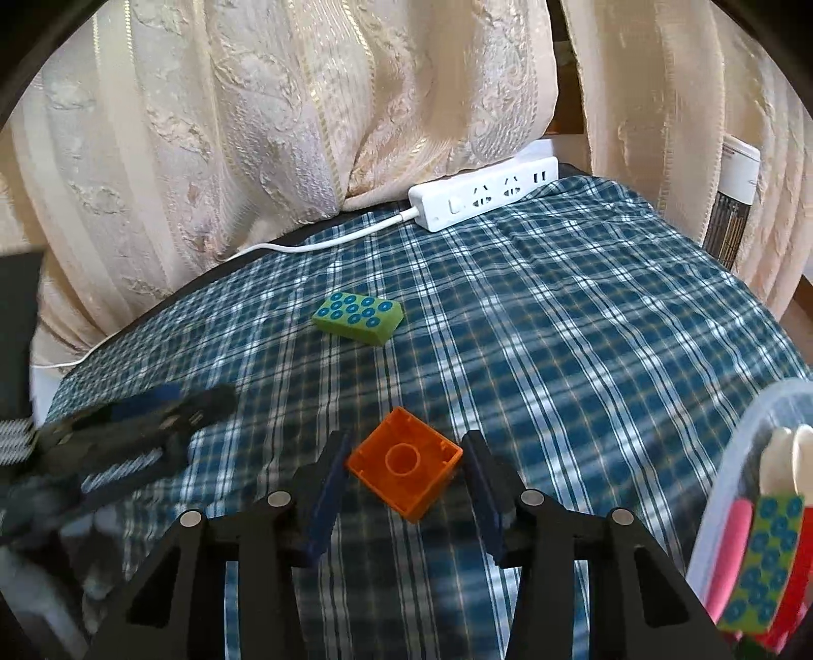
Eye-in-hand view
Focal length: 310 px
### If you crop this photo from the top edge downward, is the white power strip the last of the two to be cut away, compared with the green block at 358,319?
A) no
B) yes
A

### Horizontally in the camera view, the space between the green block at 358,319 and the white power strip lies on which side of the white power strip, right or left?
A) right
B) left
B

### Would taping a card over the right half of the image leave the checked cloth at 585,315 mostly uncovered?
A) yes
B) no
B

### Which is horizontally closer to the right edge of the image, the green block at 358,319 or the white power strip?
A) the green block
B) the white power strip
B

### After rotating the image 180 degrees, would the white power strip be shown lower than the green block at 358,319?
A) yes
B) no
A

